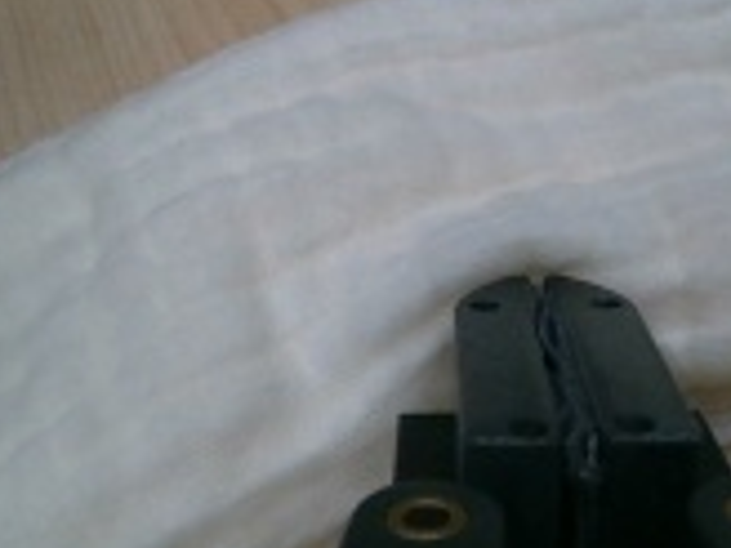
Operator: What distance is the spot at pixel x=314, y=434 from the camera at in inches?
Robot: Roughly 3.7 inches
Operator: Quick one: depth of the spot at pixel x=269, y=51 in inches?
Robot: Roughly 5.1 inches
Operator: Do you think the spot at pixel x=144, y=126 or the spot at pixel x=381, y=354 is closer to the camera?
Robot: The spot at pixel x=381, y=354
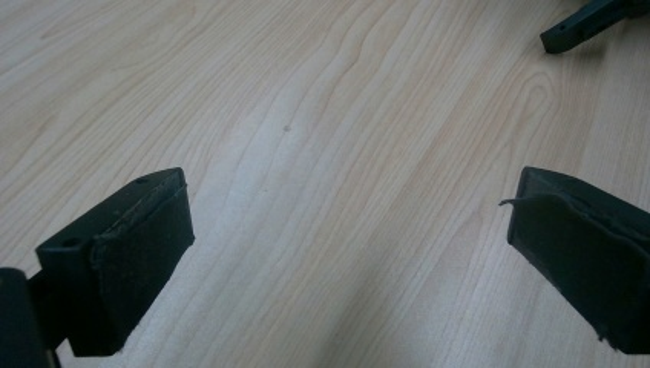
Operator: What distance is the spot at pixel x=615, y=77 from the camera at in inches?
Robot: Roughly 8.6 inches
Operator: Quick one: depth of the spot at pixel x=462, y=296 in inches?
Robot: Roughly 6.0 inches
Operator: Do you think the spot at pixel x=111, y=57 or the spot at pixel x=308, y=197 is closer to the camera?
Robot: The spot at pixel x=308, y=197
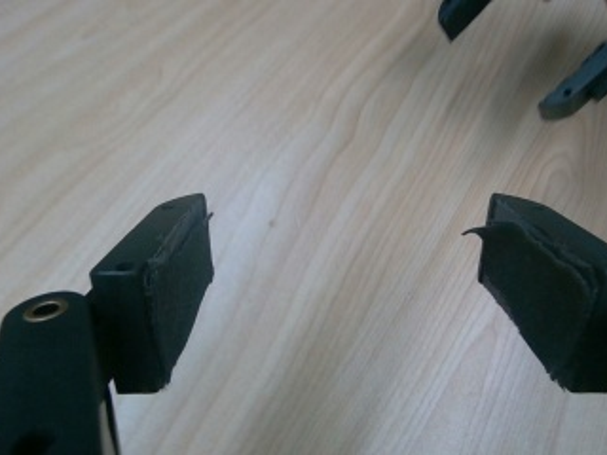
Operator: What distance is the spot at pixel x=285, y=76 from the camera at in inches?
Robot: Roughly 10.2 inches
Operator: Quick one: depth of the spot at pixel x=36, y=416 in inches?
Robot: Roughly 2.0 inches
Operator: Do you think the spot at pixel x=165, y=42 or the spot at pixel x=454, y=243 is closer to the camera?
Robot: The spot at pixel x=454, y=243
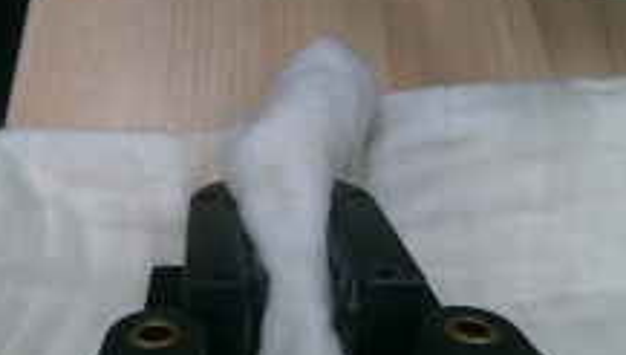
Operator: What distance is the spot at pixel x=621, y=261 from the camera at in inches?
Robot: Roughly 4.1 inches
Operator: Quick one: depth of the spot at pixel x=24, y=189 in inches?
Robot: Roughly 3.7 inches
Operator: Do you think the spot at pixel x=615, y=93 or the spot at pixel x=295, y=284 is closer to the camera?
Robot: The spot at pixel x=295, y=284
